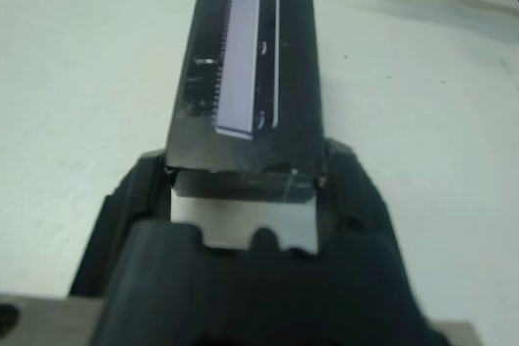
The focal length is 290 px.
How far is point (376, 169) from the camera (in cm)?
14.9
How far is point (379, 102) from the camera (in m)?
0.17
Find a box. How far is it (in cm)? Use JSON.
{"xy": [246, 138], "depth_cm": 9.7}
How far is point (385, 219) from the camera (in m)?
0.07
